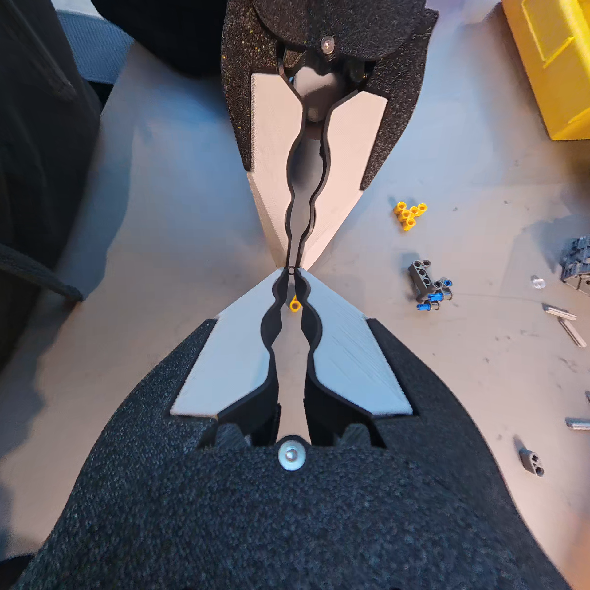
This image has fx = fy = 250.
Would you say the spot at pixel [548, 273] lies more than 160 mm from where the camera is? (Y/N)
Y.
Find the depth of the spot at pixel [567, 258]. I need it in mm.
211
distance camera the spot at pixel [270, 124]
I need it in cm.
11.9
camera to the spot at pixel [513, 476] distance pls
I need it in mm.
176
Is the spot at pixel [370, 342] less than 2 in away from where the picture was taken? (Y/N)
N.
